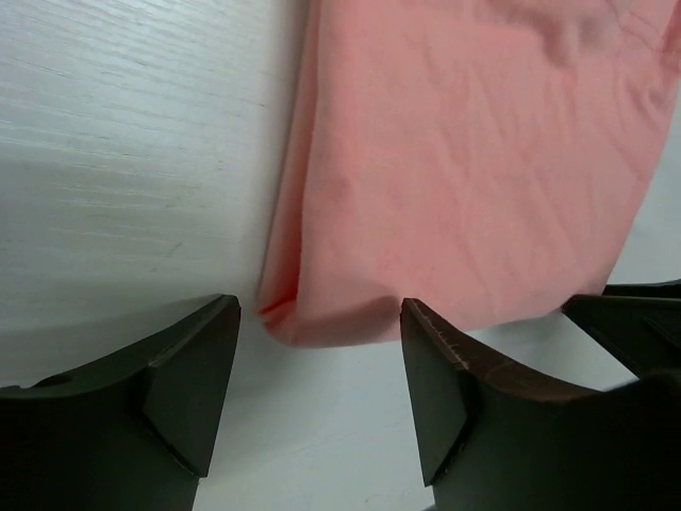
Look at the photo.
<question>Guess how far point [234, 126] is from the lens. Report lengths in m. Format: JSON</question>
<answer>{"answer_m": 0.13}</answer>
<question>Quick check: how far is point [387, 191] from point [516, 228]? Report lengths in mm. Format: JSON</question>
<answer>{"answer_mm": 83}</answer>
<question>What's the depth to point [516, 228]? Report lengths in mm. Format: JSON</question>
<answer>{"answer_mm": 196}</answer>
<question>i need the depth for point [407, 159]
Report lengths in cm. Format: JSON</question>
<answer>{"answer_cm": 15}</answer>
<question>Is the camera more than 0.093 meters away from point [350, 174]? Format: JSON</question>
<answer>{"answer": true}</answer>
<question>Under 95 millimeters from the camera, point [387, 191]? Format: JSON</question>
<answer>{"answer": false}</answer>
